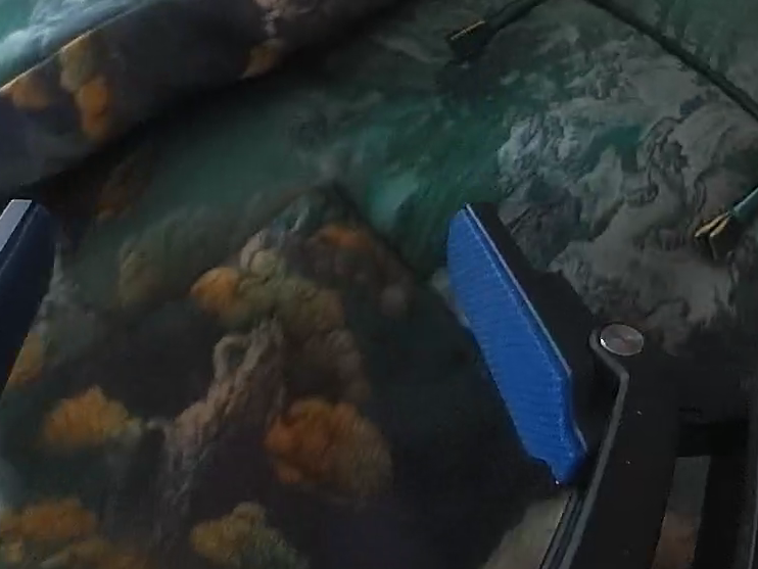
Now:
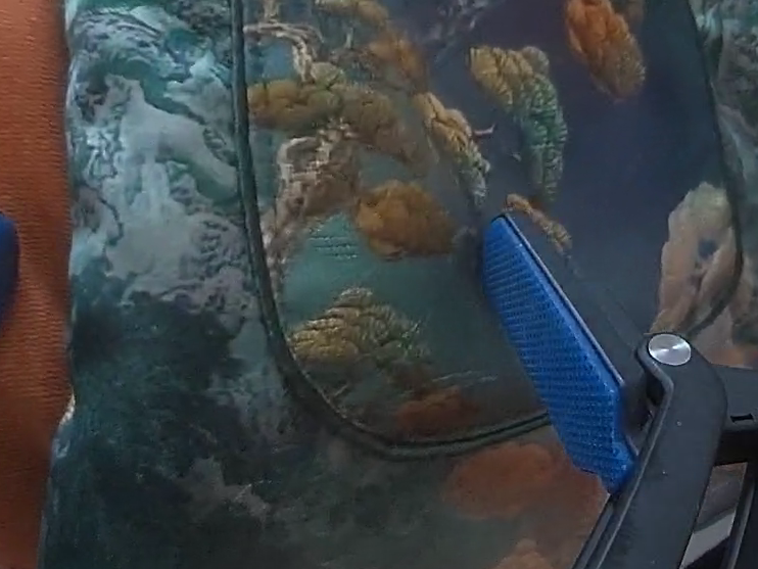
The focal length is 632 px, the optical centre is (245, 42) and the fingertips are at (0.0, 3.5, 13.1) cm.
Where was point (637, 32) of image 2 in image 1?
[368, 410]
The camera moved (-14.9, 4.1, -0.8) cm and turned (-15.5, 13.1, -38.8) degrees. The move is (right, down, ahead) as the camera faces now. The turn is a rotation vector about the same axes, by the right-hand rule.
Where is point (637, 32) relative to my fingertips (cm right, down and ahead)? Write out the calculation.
In image 1: (368, 410)
Lens distortion: too large to triangulate
Depth by eye: about 14.3 cm
Right of the camera: about 10.3 cm
Down from the camera: about -0.3 cm
Offset = (right, down, depth) - fingertips = (10.3, -0.3, 14.3) - (0.0, 3.5, 13.1) = (10.3, -3.8, 1.2) cm
Between the fingers? no
